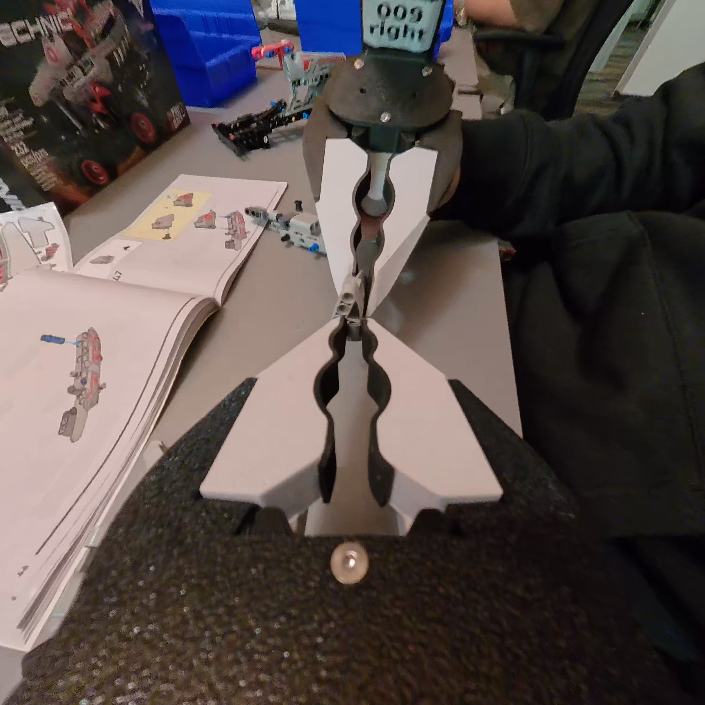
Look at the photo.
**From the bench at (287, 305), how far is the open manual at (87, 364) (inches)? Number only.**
5.2

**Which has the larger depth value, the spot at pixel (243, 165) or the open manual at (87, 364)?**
spot at pixel (243, 165)

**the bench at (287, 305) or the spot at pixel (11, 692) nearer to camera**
spot at pixel (11, 692)

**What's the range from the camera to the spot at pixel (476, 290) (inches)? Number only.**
10.0

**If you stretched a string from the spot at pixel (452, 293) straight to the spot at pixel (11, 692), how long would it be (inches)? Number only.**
12.2

